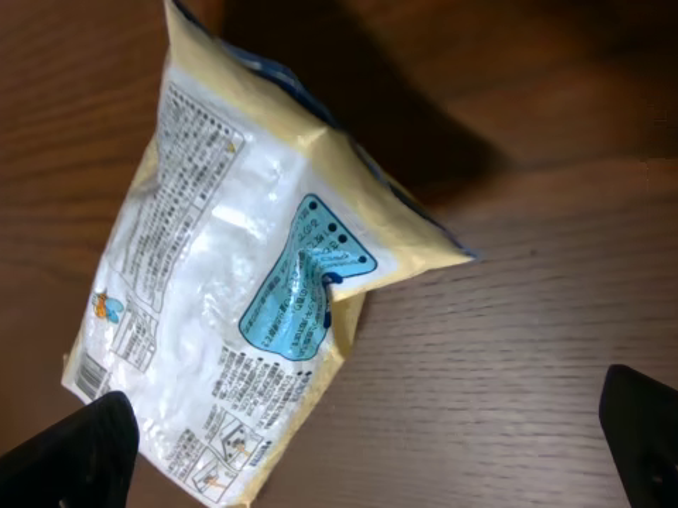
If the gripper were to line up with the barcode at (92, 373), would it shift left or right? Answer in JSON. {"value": "left"}
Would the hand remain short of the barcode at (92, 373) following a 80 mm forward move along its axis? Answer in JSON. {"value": true}
